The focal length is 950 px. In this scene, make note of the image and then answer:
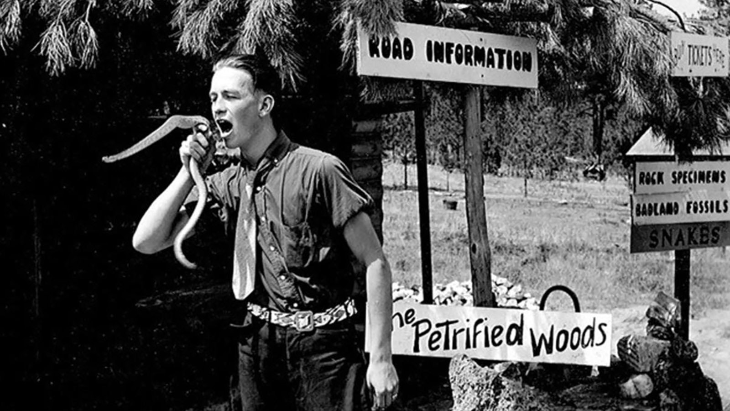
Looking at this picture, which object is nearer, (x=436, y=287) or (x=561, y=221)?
(x=436, y=287)

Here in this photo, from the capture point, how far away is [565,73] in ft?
18.3

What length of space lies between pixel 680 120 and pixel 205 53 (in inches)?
127

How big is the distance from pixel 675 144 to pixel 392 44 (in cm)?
276

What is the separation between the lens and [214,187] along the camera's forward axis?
3.35 metres

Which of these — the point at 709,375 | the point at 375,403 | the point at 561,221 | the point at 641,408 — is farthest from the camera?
the point at 561,221

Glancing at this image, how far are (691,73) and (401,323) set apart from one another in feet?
8.30

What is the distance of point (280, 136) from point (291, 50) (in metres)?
1.23

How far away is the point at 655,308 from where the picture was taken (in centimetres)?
586

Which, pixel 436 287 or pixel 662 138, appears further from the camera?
pixel 436 287

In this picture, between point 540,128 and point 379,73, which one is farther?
point 540,128

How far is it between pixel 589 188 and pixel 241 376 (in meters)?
26.8

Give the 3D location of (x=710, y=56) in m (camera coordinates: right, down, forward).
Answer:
(2.13, -0.92, 5.86)

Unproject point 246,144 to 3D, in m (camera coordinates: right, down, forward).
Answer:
(-0.39, -0.20, 3.15)

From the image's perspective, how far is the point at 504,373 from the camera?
4.77m

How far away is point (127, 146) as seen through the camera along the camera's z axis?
588 cm

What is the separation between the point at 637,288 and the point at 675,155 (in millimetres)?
7319

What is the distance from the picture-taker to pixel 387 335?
306 cm

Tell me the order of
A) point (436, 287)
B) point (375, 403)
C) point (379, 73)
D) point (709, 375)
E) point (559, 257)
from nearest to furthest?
point (375, 403) < point (379, 73) < point (709, 375) < point (436, 287) < point (559, 257)

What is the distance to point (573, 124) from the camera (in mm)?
31078

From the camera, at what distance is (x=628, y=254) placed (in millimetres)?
17359

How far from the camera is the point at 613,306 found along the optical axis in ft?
38.3

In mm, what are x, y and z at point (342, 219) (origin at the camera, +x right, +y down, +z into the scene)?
(-71, 46, 3041)
